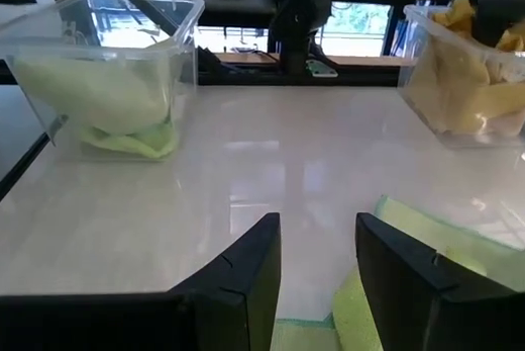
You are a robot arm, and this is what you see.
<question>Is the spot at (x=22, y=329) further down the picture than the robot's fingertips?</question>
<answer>Yes.</answer>
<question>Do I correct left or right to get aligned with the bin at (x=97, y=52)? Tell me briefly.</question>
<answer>Left, as far as I can tell.</answer>
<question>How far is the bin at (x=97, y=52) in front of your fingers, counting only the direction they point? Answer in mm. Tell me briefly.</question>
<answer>The bin at (x=97, y=52): 247 mm.</answer>
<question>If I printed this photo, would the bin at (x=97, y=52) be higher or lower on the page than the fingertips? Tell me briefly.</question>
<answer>In the photo, the bin at (x=97, y=52) appears higher than the fingertips.</answer>
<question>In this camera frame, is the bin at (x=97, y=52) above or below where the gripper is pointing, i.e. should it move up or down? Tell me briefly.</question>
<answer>Head up to aim at the bin at (x=97, y=52).</answer>
